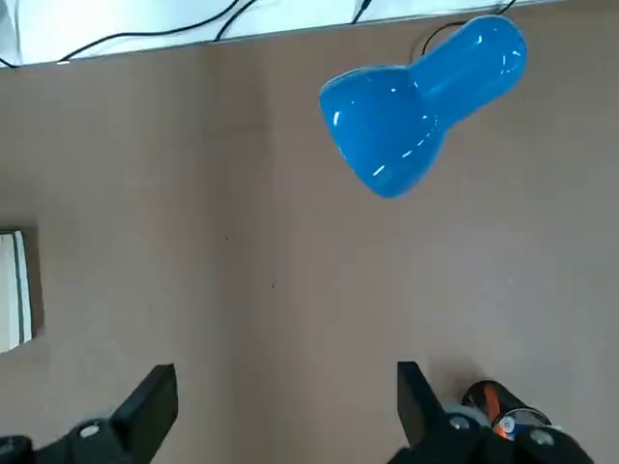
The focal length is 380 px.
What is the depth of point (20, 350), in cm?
57.5
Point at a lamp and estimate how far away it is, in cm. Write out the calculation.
Location: (390, 115)
Endpoints: (340, 148), (525, 68)
Apparent size = √((525 − 340)² + (148 − 68)²) = 202 px
Actual size ≈ 12.9 cm
Depth = focal length × actual size / apparent size = 380 × 12.9 / 202 = 24.3 cm
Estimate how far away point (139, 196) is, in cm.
57.1
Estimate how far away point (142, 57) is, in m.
0.568
